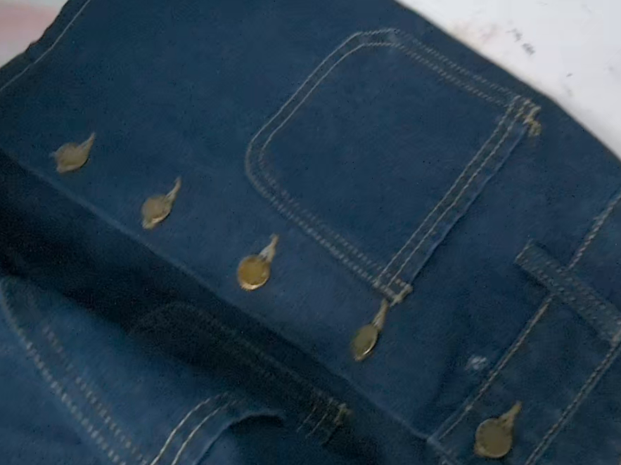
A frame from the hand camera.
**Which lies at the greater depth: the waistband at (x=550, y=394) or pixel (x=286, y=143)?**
pixel (x=286, y=143)

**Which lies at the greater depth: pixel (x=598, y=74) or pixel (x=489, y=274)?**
pixel (x=598, y=74)

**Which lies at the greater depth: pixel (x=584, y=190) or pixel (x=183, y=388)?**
pixel (x=584, y=190)

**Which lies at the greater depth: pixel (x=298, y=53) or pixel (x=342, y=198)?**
pixel (x=298, y=53)

